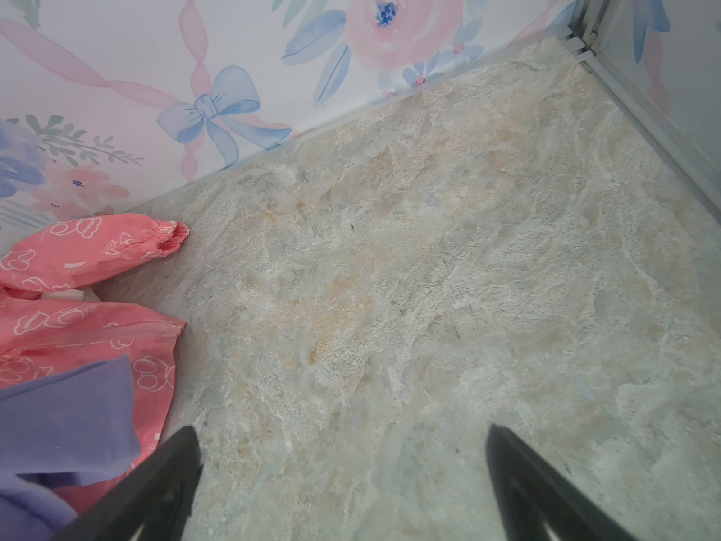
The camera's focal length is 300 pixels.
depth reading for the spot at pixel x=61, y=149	15.3 inches
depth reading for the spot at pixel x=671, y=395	9.5 inches
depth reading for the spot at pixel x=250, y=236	15.5 inches
